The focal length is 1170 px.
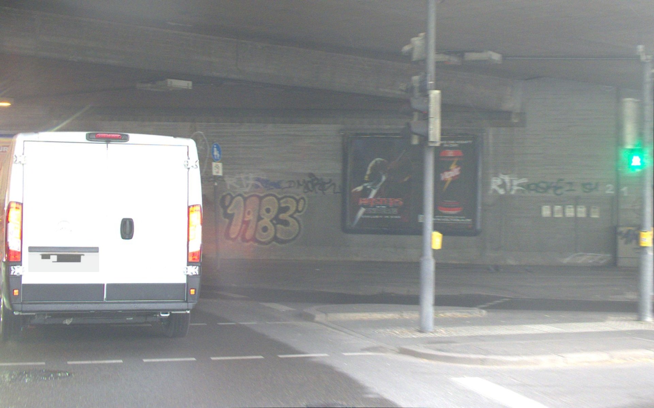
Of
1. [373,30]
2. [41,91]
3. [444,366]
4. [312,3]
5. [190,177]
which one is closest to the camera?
[444,366]

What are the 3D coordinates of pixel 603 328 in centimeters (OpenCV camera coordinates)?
(330, 152, 1382)

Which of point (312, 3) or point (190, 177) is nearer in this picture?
point (190, 177)

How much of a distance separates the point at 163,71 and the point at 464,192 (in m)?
10.4

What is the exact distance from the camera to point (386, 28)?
61.3 feet

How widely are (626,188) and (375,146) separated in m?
6.83

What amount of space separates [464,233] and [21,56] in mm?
13800

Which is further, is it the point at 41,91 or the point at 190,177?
the point at 41,91

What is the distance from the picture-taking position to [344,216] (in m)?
32.6

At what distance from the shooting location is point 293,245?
32.9m

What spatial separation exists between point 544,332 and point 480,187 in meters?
18.1

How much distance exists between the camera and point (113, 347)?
39.4 ft

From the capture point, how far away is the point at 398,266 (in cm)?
2848

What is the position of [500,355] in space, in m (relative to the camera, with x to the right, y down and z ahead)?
(1.64, 1.44, 10.88)

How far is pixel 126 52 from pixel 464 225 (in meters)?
11.8

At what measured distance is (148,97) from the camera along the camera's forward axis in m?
31.1

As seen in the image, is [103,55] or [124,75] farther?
[124,75]

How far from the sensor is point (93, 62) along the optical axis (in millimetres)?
23090

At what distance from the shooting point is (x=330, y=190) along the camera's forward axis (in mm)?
32719

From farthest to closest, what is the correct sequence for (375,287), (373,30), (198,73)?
(198,73) → (375,287) → (373,30)

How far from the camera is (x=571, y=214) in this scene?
102ft

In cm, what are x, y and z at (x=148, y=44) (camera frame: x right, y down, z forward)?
(-360, -316, 2379)

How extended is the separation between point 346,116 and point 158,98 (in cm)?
528
